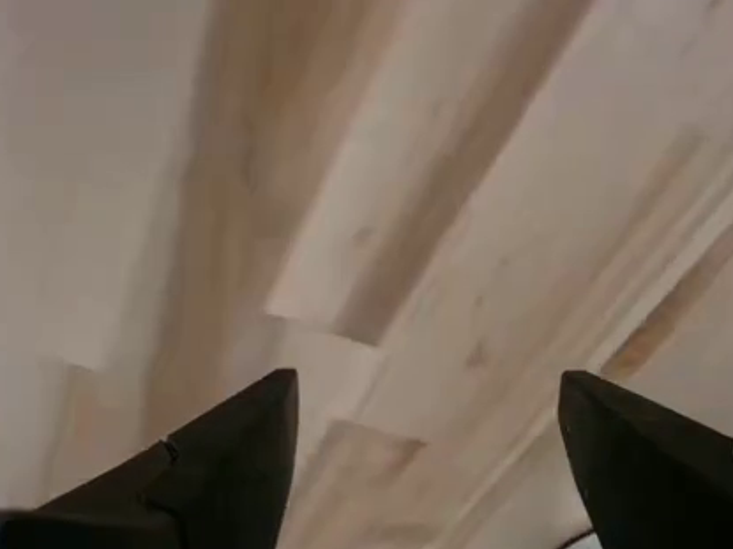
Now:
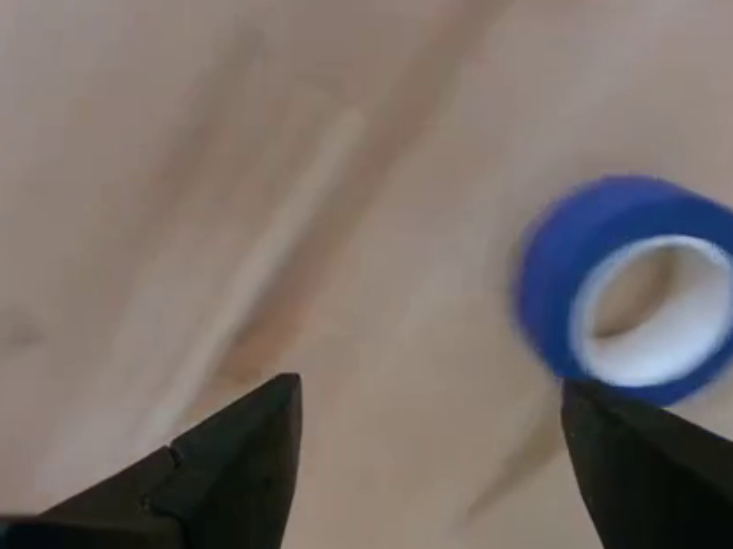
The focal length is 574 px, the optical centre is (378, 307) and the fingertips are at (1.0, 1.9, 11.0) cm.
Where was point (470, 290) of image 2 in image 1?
out of view
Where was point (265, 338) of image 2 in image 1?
[649, 338]
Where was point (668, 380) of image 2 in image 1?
out of view
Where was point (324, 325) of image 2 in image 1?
[689, 327]
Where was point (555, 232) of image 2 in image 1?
out of view
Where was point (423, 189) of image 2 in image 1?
out of view
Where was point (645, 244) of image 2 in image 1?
out of view
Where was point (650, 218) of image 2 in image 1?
out of view
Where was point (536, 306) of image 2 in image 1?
out of view
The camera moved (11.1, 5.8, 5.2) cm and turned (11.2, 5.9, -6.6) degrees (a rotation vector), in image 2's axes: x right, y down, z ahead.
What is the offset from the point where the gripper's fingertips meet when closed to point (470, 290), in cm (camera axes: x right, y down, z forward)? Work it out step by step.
In image 1: out of view, so can't triangulate
Depth ≈ 17.4 cm
Right of the camera = (x - centre x) * depth / focal length = (470 - 378) * 17.4 / 574 = 2.8 cm
Down from the camera = (y - centre y) * depth / focal length = (290 - 307) * 17.4 / 574 = -0.5 cm
Offset = (right, down, depth) - fingertips = (2.8, -0.5, 17.4) - (1.0, 1.9, 11.0) = (1.8, -2.4, 6.4) cm
Between the fingers? no
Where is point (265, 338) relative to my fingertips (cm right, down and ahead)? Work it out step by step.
In image 1: (649, 338)
Lens distortion: small
Without the rotation = (649, 338) rotated by (-11.2, -5.9, 6.6) degrees = (576, 477)
Disparity in x = 576 - 265 = 311 px
Pixels from centre = 576 - 378 = 198 px
Depth = (focal length * move right - pixels from centre * move ahead) / disparity = (574 * 11.1 - 198 * 5.2) / 311 = (6371.4 - 1029.6) / 311 = 5341.8 / 311 = 17.2 cm
Right of the camera = (x - centre x) * depth / focal length = (265 - 378) * 17.2 / 574 = -3.4 cm
Down from the camera = (y - centre y) * depth / focal length = (338 - 307) * 17.2 / 574 = 0.9 cm
Offset = (right, down, depth) - fingertips = (-3.4, 0.9, 17.2) - (1.0, 1.9, 11.0) = (-4.4, -1.0, 6.2) cm
Between the fingers? no
